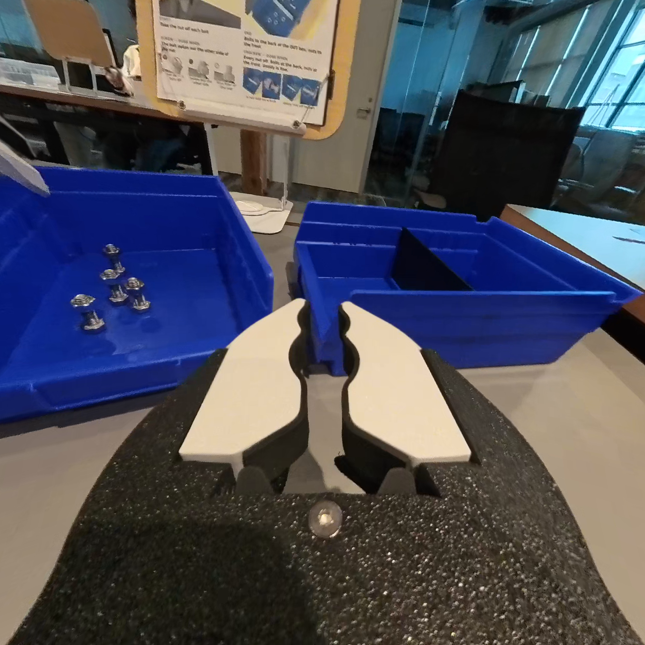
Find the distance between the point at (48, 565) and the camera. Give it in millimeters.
142 mm
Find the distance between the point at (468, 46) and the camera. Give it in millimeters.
3318 mm
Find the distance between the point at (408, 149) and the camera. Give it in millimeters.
3547 mm
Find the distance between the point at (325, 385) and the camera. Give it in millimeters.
255 mm
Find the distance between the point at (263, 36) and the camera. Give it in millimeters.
447 mm
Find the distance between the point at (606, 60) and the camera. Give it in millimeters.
3938 mm
